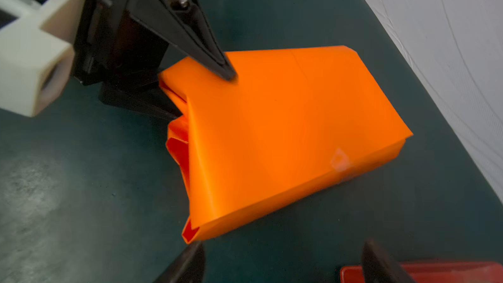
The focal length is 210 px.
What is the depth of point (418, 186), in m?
0.325
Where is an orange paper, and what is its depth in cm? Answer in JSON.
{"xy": [274, 134], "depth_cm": 17.7}
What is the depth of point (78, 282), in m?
0.166
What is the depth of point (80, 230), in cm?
17.9
